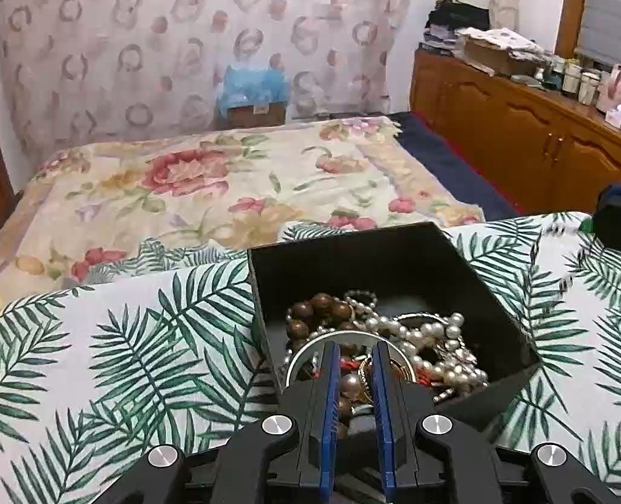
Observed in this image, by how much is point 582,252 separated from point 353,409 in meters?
0.31

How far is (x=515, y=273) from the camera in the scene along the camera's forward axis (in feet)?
0.95

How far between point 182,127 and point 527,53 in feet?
5.86

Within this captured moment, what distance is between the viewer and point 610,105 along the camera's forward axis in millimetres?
1062

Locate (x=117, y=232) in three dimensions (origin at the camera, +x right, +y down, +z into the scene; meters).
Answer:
(-0.467, -0.048, 0.806)

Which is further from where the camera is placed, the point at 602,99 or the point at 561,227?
the point at 602,99

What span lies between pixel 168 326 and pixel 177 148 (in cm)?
106.9

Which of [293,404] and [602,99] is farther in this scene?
[602,99]

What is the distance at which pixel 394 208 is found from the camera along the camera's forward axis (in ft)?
2.94

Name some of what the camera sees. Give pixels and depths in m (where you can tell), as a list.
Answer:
- flowered bed (237, 189): 0.969 m
- black open box (478, 285): 0.202 m
- wooden dresser (538, 141): 1.287 m
- pearl ring (351, 385)
- palm-leaf cloth (116, 364): 0.216 m

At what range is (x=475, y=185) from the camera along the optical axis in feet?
3.31

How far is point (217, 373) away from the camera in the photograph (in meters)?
0.22

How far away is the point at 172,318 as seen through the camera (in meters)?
0.25

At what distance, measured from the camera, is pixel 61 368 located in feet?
0.69

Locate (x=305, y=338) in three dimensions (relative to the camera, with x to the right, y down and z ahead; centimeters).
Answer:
(-0.4, 5.3, 22.3)

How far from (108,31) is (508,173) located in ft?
6.86

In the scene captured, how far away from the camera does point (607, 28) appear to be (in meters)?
1.11

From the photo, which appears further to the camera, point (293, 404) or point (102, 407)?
point (102, 407)
